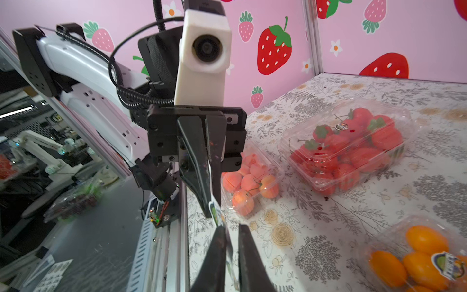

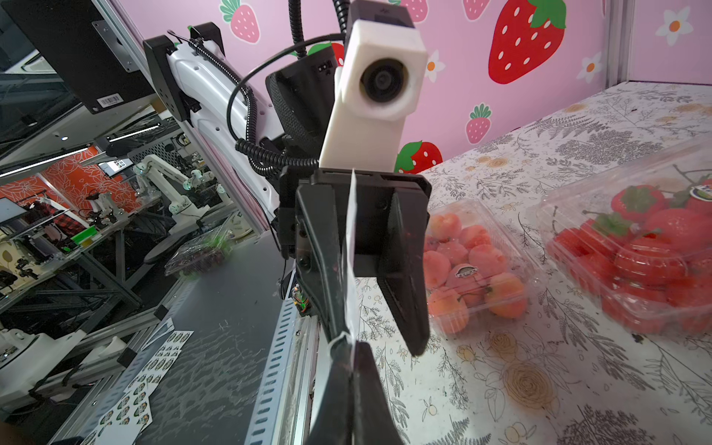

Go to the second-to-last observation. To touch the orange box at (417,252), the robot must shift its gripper 21 cm to the right, 10 cm down and 5 cm forward.
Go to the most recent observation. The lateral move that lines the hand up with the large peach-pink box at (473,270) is 14 cm to the right.
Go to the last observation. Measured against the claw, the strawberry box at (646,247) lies right.
